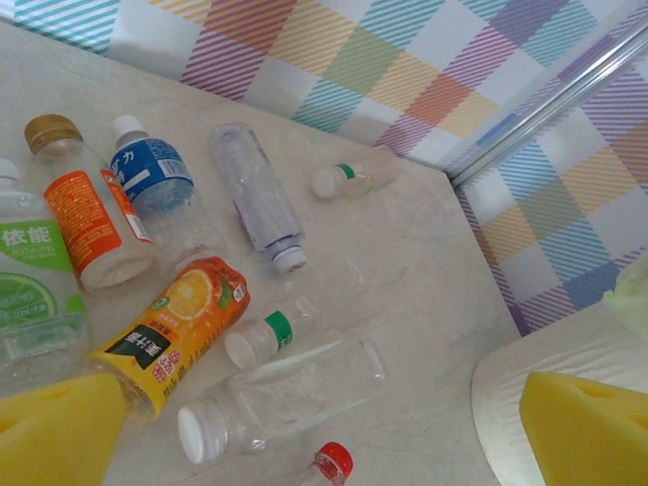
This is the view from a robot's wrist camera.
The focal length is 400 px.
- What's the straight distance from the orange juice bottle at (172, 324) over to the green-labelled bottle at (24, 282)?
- 9.4 cm
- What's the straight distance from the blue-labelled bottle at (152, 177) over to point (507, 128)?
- 68.6 cm
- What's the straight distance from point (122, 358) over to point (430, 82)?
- 58.6 cm
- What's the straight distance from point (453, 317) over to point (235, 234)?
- 34.8 cm
